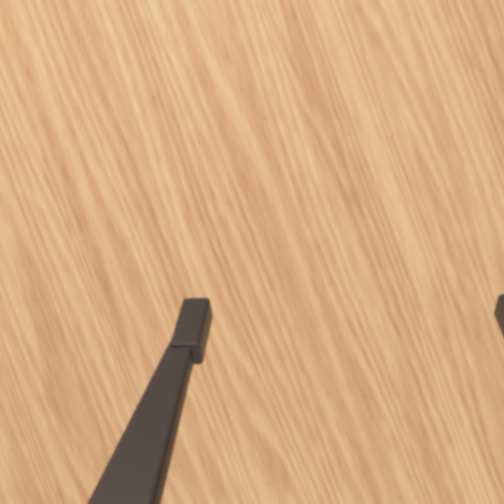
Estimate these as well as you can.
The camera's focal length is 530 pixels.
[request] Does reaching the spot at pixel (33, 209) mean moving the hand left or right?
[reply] left
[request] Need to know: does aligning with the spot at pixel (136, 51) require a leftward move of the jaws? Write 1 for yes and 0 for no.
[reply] 1
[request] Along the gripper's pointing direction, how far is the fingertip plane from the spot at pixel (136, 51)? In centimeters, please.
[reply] 28.5cm
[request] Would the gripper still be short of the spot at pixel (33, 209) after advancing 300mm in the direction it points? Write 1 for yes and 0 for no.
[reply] 0
